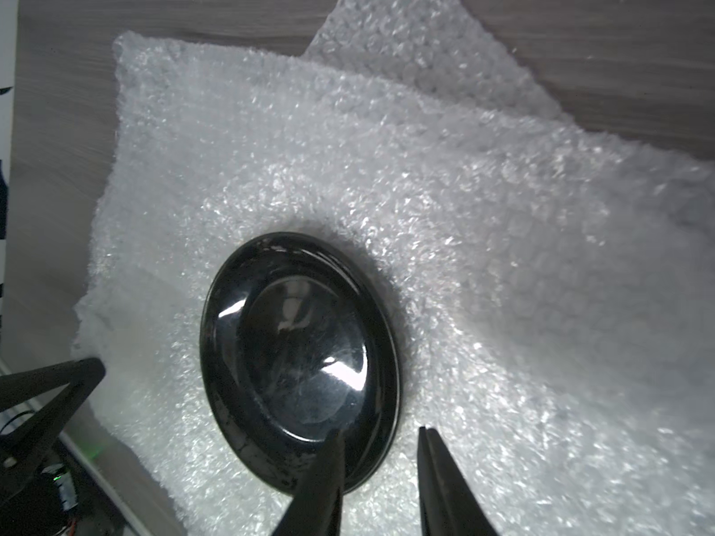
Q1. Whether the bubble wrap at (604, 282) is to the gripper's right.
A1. yes

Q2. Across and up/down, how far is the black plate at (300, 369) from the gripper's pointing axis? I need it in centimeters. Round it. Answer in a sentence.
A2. Aligning the claw with the black plate at (300, 369) in the gripper frame takes 6 centimeters to the left and 5 centimeters down.

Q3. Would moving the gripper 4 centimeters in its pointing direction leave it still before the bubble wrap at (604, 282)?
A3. yes

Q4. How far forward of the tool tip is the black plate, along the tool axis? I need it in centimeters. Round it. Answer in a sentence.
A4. In the gripper's forward direction, the gap from the tips to the black plate measures 8 centimeters.

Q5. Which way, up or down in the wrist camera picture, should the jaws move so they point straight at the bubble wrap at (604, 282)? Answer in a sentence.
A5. In this camera frame, the fingers aim at the bubble wrap at (604, 282) once they move up.

